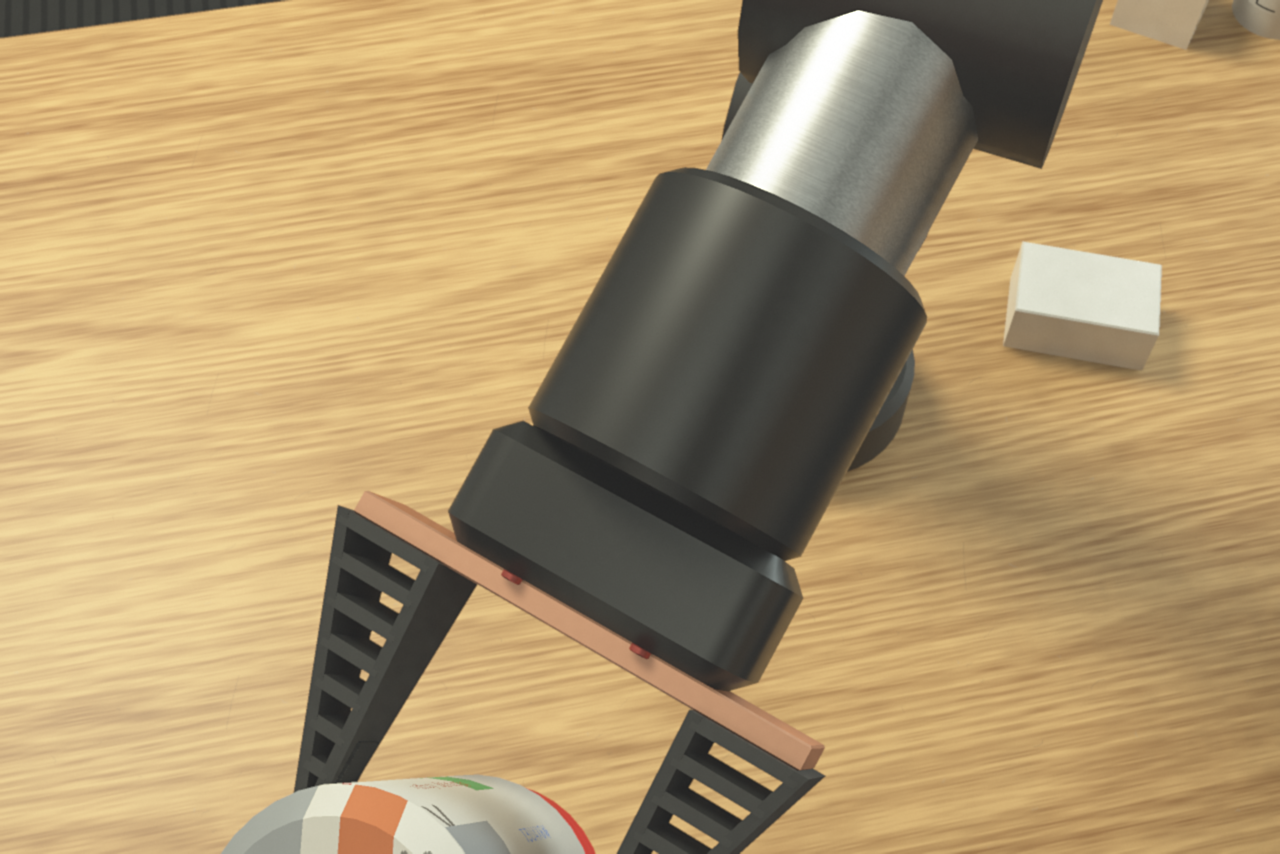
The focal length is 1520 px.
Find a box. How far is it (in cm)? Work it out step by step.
Pixel: (1083, 306)
Endpoints: (1009, 293), (1159, 319)
Size in the image = √((1159 - 1009)² + (319 - 293)²) = 152 px
Physical size ≈ 6.7 cm
Distance from the camera = focal length × physical size / size in the image = 1520 × 6.7 / 152 = 67.0 cm
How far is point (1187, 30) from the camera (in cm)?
80.2
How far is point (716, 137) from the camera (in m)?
0.773
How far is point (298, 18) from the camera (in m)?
0.820
